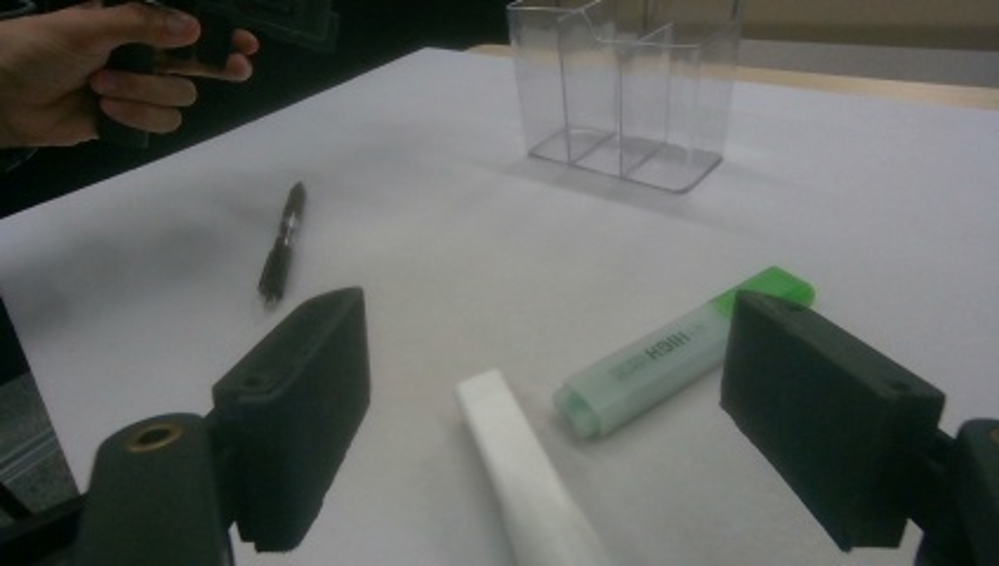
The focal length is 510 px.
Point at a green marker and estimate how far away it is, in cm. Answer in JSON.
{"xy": [625, 383], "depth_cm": 18.9}
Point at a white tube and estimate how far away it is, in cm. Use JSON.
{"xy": [550, 531], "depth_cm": 14.2}
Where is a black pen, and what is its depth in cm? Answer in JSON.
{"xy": [279, 258], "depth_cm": 30.8}
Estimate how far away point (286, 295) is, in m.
0.29
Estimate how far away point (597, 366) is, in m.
0.20
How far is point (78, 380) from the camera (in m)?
0.26
